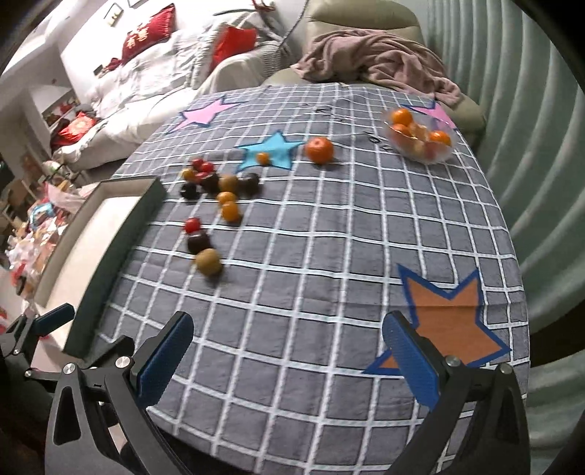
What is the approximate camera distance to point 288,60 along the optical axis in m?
1.061

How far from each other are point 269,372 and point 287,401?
2.9 cm

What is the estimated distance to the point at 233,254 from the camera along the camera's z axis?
0.232m

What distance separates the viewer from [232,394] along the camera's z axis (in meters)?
0.156

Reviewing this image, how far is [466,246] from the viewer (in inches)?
7.77

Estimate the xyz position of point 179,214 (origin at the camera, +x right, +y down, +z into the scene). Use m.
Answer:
(-0.146, -0.048, 0.279)

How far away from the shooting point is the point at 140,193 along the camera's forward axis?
324 mm

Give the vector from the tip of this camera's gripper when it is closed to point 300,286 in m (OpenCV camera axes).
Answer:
(0.011, -0.003, 0.073)

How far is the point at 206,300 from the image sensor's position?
0.679 ft

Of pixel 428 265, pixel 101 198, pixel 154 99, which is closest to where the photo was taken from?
pixel 428 265

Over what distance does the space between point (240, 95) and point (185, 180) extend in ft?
1.328

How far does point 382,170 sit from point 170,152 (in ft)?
1.324

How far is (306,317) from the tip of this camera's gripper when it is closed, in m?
0.063

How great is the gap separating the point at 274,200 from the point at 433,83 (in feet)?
3.054

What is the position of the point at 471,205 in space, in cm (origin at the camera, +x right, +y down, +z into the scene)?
(25.1, -6.1, 22.5)

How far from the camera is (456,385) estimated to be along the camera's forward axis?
0.047m

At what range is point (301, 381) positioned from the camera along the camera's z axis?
15.7cm

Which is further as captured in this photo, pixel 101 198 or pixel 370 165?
pixel 101 198

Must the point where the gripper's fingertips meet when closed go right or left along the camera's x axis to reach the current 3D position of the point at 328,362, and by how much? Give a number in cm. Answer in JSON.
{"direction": "right", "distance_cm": 3.2}

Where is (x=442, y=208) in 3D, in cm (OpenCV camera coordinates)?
(19.4, -5.2, 22.9)

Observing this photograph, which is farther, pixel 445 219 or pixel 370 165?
pixel 370 165

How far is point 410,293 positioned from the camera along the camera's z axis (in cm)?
18.2

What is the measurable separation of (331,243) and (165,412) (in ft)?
0.769

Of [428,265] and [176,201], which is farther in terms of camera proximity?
[176,201]

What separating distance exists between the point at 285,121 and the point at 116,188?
14.11 inches

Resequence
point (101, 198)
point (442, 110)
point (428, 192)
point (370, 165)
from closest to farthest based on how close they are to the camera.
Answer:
point (428, 192)
point (370, 165)
point (101, 198)
point (442, 110)

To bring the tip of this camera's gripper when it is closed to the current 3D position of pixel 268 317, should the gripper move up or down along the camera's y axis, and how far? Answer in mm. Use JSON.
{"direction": "down", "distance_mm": 23}
